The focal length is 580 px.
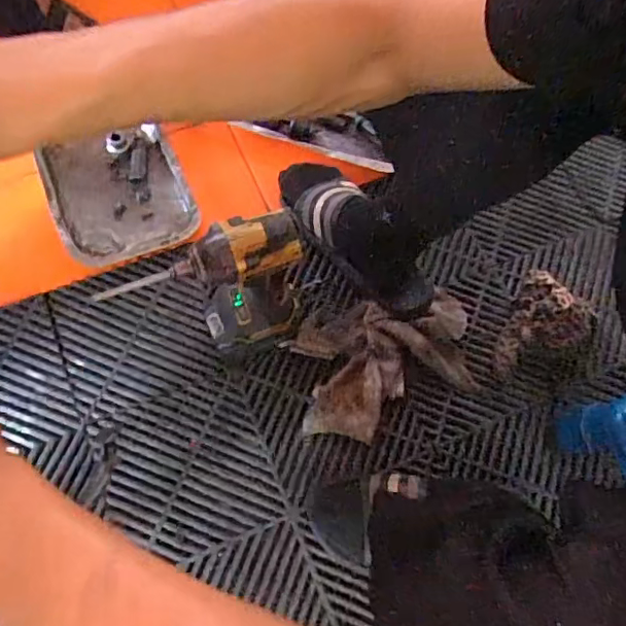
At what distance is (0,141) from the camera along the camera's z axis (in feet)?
0.923

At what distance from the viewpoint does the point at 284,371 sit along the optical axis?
0.763 m

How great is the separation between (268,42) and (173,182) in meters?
0.556

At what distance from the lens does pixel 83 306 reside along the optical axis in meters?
0.783

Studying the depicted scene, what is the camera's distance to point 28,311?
0.775 metres

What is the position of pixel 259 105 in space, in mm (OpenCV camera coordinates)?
(-33, -129, 358)

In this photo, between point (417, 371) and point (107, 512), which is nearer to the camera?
point (107, 512)

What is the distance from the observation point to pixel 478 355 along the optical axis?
79.4cm

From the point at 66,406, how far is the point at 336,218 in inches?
16.96

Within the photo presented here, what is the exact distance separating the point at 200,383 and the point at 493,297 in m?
0.433

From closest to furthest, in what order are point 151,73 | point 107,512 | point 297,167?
point 151,73
point 107,512
point 297,167

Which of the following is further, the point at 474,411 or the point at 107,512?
the point at 474,411

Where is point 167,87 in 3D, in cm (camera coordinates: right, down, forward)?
(-8.1, -12.5, 32.0)

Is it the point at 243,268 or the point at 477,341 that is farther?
the point at 477,341

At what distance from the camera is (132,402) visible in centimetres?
74.4

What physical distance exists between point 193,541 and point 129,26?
56.5 centimetres

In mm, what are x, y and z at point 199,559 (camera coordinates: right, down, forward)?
(-132, 287, 671)

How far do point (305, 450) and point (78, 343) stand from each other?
33.3 centimetres

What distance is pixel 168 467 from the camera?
714 millimetres

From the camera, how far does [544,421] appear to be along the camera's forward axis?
0.764 meters

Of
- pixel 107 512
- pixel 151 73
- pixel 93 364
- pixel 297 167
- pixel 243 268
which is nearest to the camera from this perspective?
pixel 151 73

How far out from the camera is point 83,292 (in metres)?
0.791

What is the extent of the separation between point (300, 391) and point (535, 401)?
0.318 meters
